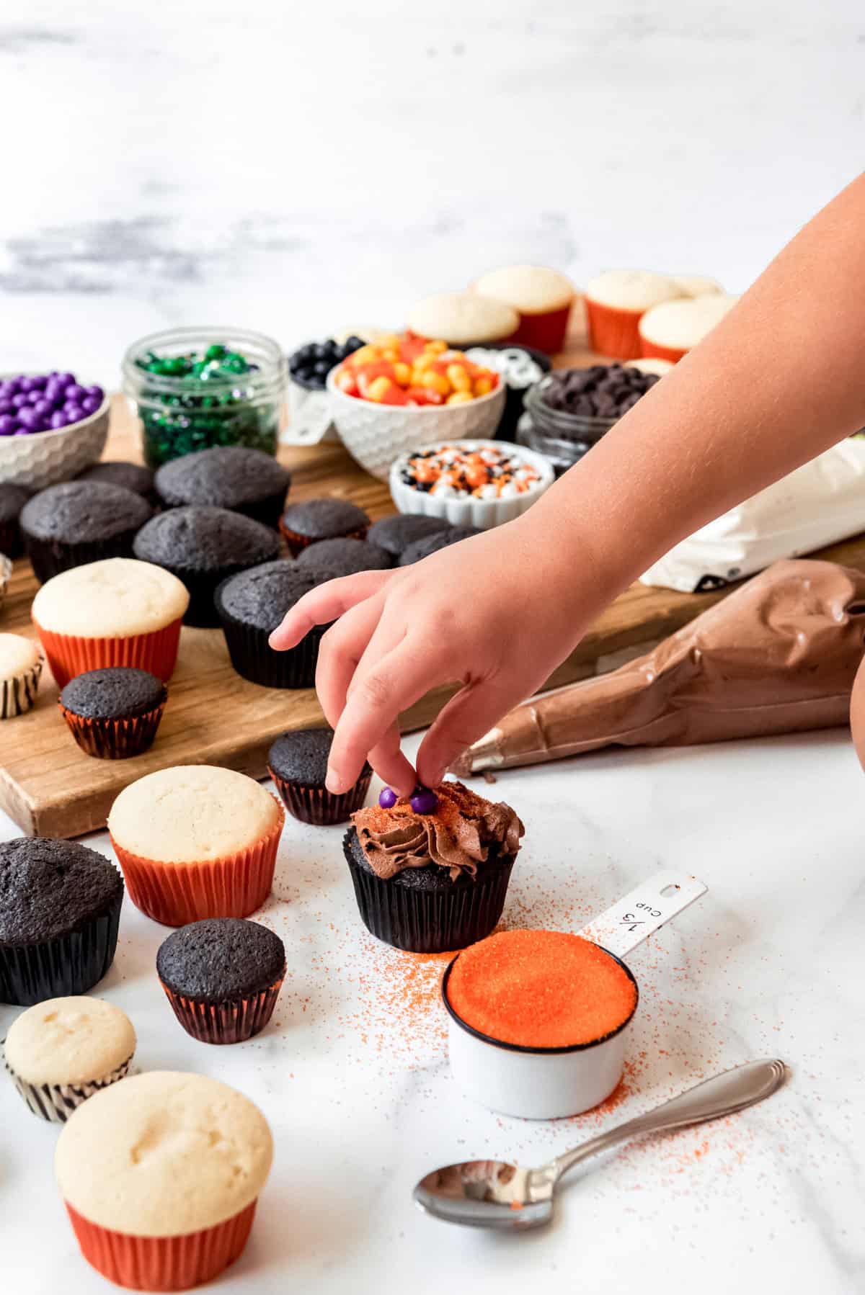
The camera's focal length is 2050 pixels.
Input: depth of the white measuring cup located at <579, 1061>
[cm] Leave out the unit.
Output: 73.1
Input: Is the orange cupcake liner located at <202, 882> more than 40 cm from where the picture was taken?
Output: yes
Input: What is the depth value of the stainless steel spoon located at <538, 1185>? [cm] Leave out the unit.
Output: 70.7
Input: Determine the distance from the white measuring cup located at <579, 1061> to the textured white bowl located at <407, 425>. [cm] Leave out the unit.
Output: 53.0
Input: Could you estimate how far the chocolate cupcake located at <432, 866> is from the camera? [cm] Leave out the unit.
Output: 81.0
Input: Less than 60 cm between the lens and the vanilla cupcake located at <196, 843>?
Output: no
